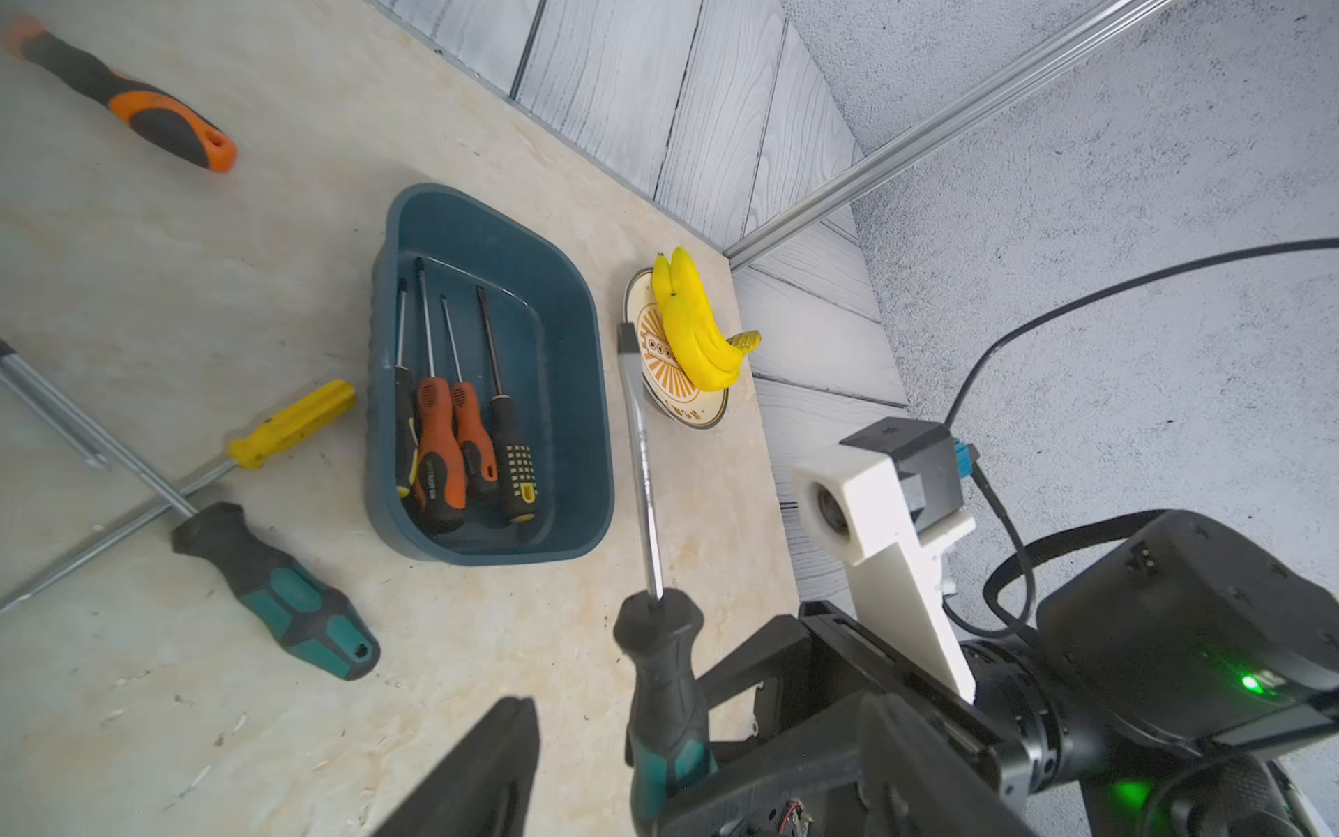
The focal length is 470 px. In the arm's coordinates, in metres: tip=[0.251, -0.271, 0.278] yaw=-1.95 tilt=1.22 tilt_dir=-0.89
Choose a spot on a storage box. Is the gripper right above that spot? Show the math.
Storage box: at (378, 347)
Going straight down, the gripper lands at: (267, 708)
Gap right in the image ≈ -0.020 m, after correcting for the viewing angle (in raw pixels, the point is right of the landing spot)
Gap up in the image ≈ 0.176 m
Image right, in the arm's axes = (cos(yaw), sin(yaw)) = (cos(-1.95), sin(-1.95)) = (-0.370, -0.929)
Image up, in the arm's axes = (-sin(yaw), cos(yaw)) = (0.929, -0.370)
Move = gap right * image right + gap up * image up = -0.020 * (-0.370, -0.929) + 0.176 * (0.929, -0.370) = (0.171, -0.047) m
Target = tip + move = (0.251, -0.271) + (0.171, -0.047) = (0.422, -0.318) m
Distance to move = sqrt(0.171^2 + (-0.047)^2) = 0.177 m
Lined up (within 0.02 m)? 0.177 >= 0.02, so no
